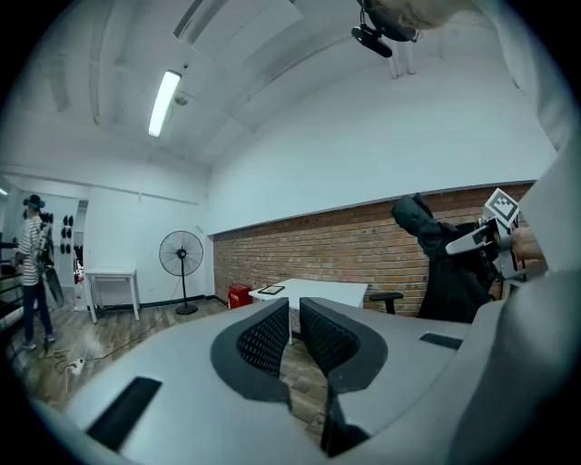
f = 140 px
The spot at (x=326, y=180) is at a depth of one hundred twenty centimetres.
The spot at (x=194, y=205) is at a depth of two hundred fifty-four centimetres.
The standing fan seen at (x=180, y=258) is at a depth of one hundred ninety centimetres.
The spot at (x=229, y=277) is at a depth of two hundred twenty-three centimetres.
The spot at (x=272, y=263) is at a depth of one hundred sixty-six centimetres.
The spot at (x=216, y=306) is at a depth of two hundred eighteen centimetres.
